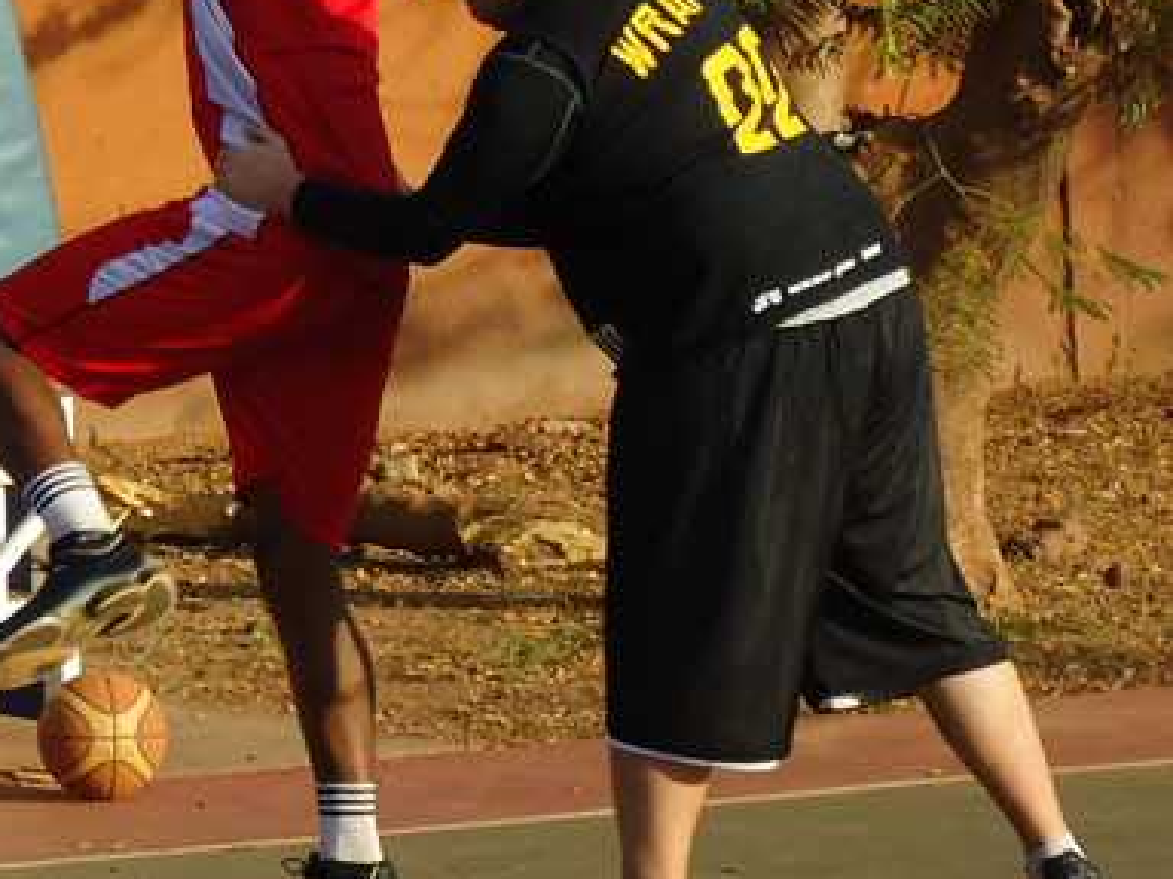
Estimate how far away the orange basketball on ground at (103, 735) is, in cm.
807.0
